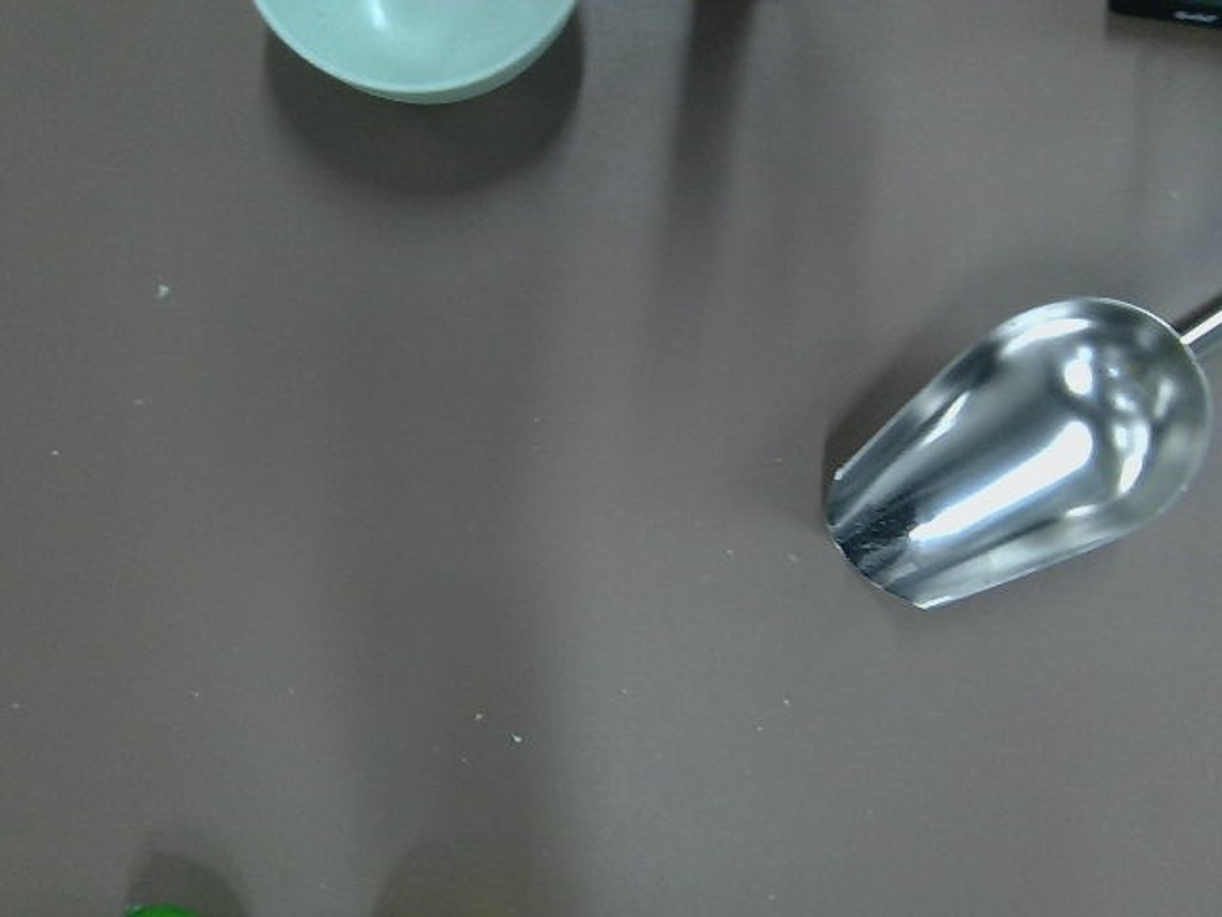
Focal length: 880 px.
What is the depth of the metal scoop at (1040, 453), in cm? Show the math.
True size ≈ 9.5 cm
Opposite edges: (992, 333), (1080, 551)
Size in the image = sqrt((1080 - 992)^2 + (551 - 333)^2) = 235 px
Depth = focal length * true size / size in the image = 880 * 9.5 / 235 = 35.6 cm
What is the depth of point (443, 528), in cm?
38.3
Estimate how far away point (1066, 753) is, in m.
0.385
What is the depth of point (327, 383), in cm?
38.1
